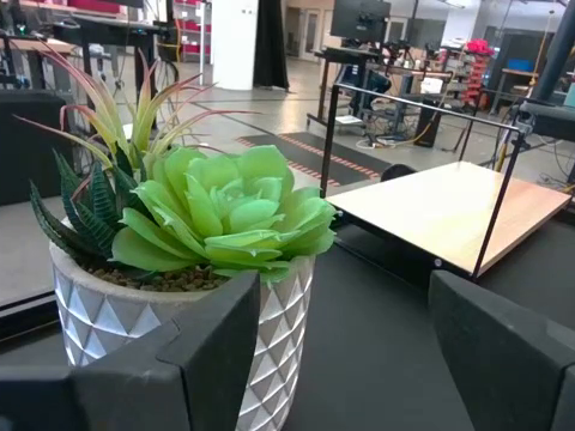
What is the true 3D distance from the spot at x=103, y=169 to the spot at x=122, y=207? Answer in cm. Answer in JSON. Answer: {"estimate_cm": 2.3}
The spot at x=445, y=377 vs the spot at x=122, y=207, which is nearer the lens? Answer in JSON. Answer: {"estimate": "spot at x=122, y=207"}
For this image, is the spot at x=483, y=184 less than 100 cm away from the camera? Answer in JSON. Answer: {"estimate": true}
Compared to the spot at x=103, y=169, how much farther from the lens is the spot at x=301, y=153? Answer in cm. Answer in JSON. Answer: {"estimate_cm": 274.5}
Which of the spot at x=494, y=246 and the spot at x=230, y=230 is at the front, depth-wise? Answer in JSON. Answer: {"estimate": "spot at x=230, y=230"}
